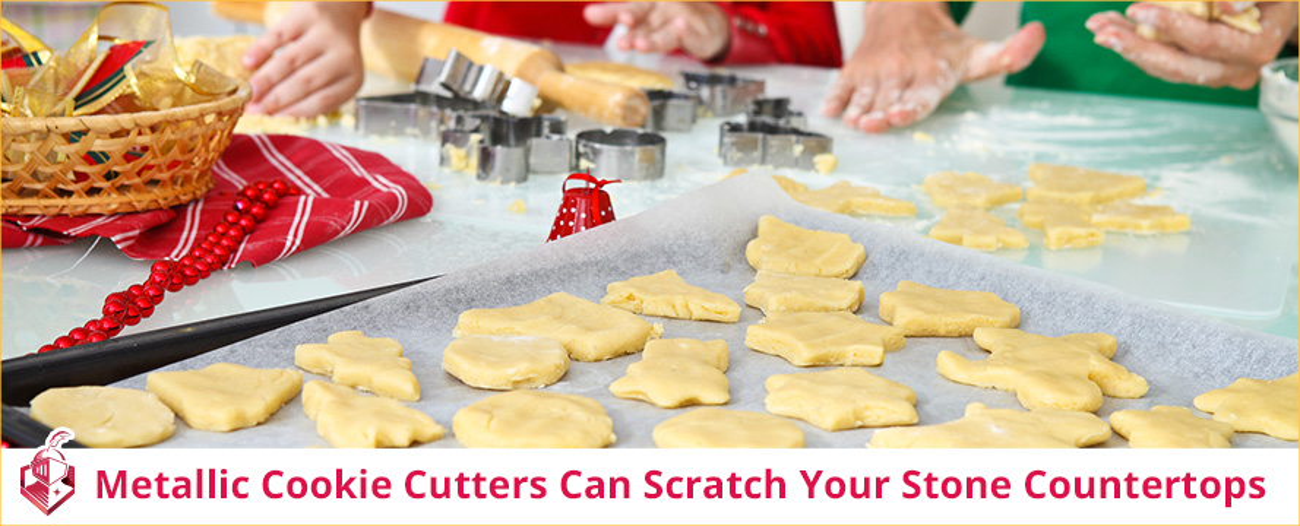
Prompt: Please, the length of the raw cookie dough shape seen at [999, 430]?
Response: About 9 cm

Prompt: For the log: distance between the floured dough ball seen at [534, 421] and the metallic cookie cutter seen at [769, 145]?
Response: About 45 cm

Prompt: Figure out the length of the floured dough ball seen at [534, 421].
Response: About 6 cm

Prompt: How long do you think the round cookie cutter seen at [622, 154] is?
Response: About 5 cm

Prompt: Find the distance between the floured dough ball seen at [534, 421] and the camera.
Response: About 63 cm

